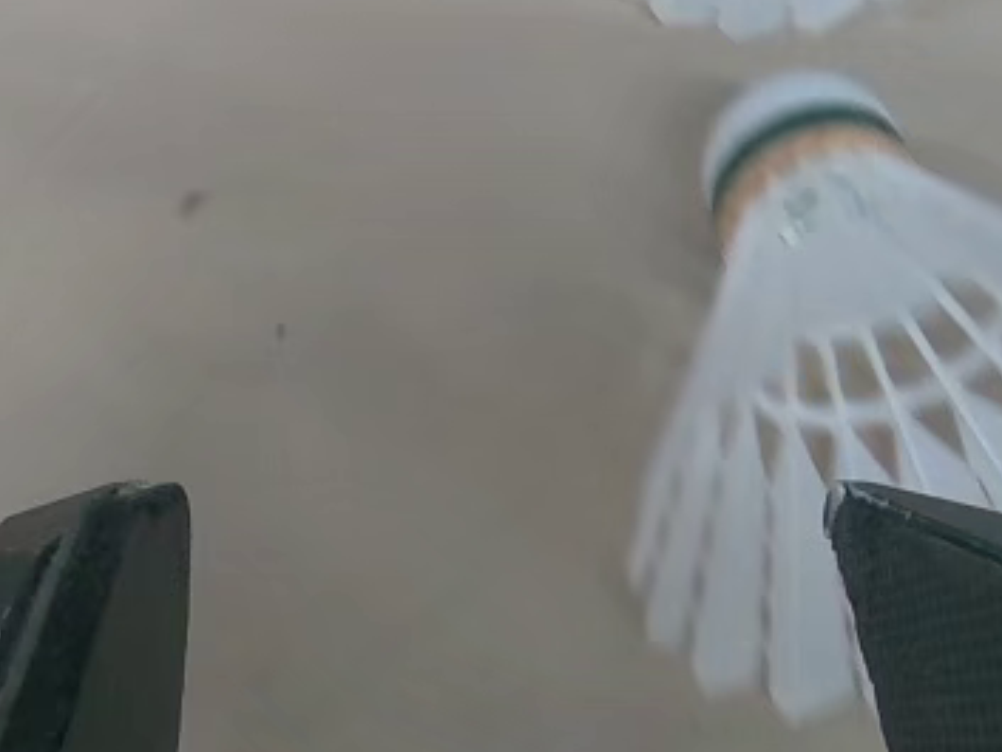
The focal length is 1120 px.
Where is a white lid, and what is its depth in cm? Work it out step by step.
Location: (810, 95)
Edge pixels: (706, 152), (872, 94)
Size in pixels = √((872 − 706)² + (152 − 94)²) = 176 px
Real size ≈ 2.3 cm
Distance = focal length × real size ÷ size in pixels = 1120 × 2.3 ÷ 176 = 14.6 cm
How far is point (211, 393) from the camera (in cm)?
14.4
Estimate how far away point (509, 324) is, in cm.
14.6
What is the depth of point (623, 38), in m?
0.174
